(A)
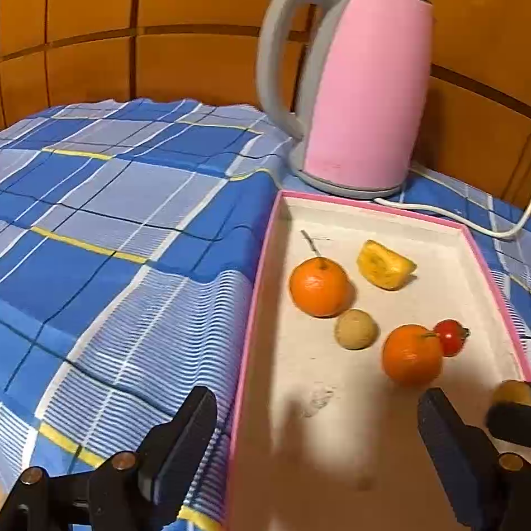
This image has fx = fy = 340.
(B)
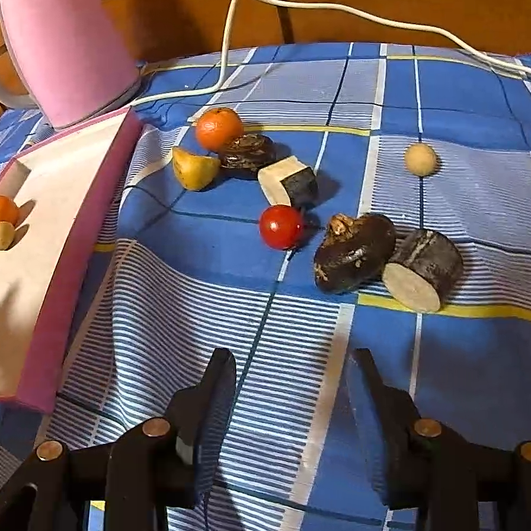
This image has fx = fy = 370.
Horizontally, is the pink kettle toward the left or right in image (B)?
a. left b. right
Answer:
a
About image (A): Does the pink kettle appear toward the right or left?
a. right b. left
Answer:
a
